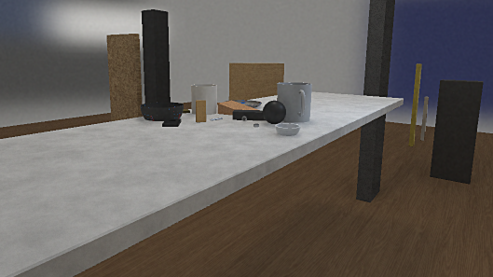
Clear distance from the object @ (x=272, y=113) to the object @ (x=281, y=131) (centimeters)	6.1
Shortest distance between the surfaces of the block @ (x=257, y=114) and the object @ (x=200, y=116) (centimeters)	7.8
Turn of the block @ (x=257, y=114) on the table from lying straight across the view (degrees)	6
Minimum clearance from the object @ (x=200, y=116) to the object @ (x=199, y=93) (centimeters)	10.7
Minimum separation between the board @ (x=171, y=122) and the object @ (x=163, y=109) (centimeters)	1.0
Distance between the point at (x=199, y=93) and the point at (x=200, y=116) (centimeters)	13.1
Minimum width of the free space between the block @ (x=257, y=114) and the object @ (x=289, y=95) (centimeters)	2.2
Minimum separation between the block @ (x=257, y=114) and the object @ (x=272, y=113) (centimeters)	1.2
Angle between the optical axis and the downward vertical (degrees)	76
